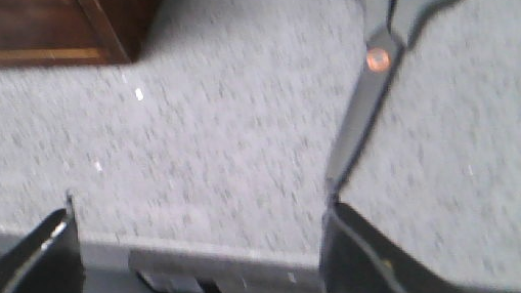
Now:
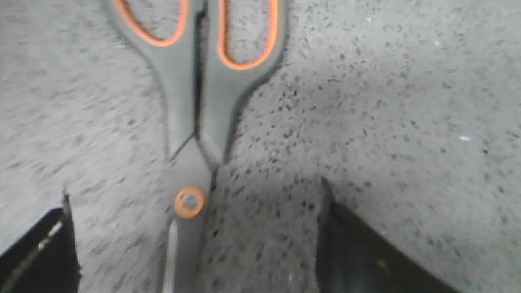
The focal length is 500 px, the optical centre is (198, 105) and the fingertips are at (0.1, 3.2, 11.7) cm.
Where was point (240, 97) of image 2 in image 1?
[424, 9]
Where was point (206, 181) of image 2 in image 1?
[393, 51]
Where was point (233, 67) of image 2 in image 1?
out of view
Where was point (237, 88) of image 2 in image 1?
[423, 1]
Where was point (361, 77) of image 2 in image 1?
out of view
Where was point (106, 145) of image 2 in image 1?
[321, 41]
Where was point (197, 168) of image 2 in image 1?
[386, 41]
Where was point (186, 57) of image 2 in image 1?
out of view
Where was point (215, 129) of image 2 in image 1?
[402, 22]
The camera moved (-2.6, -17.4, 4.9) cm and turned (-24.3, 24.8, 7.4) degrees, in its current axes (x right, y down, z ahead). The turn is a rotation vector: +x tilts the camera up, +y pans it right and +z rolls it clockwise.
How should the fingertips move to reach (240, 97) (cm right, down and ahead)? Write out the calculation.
In image 1: (424, 9)
Lens distortion: small
With the camera's turn undone = (424, 9) rotated by (24.3, -24.8, -7.4) degrees = (181, -245)
Disparity in y = -245 - 97 = -342 px
Pixels from centre = -245 - 105 = -350 px
Depth = (focal length · move down - pixels from centre · move ahead) / disparity = (500 · (-17.4) - (-350) · 4.9) / (-342) = (-8700 - (-1715)) / (-342) = -6985 / (-342) = 20.4 cm
Right of the camera = (x - centre x) · depth / focal length = (240 - 198) · 20.4 / 500 = 1.7 cm
Down from the camera = (y - centre y) · depth / focal length = (97 - 105) · 20.4 / 500 = -0.3 cm
Offset = (right, down, depth) - fingertips = (1.7, -0.3, 20.4) - (0.1, 3.2, 11.7) = (1.6, -3.5, 8.7) cm
Between the fingers? no
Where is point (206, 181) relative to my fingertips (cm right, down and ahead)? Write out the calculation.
In image 1: (393, 51)
Lens distortion: small
With the camera's turn undone = (393, 51) rotated by (24.3, -24.8, -7.4) degrees = (152, -193)
Disparity in y = -193 - 181 = -374 px
Pixels from centre = -193 - 105 = -298 px
Depth = (focal length · move down - pixels from centre · move ahead) / disparity = (500 · (-17.4) - (-298) · 4.9) / (-374) = (-8700 - (-1460.2)) / (-374) = -7239.8 / (-374) = 19.4 cm
Right of the camera = (x - centre x) · depth / focal length = (206 - 198) · 19.4 / 500 = 0.3 cm
Down from the camera = (y - centre y) · depth / focal length = (181 - 105) · 19.4 / 500 = 2.9 cm
Offset = (right, down, depth) - fingertips = (0.3, 2.9, 19.4) - (0.1, 3.2, 11.7) = (0.2, -0.3, 7.7) cm
Between the fingers? no
